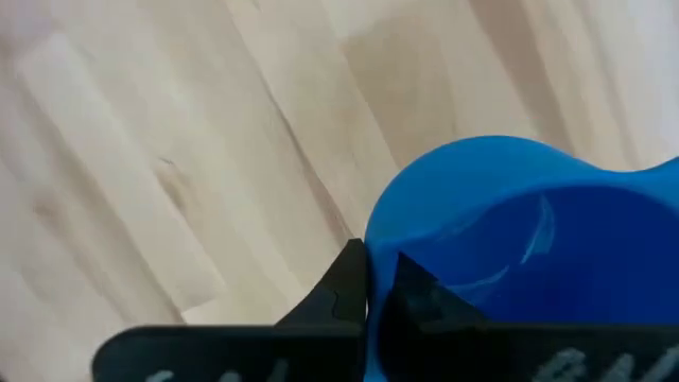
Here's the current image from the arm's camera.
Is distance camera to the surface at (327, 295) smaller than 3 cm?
no
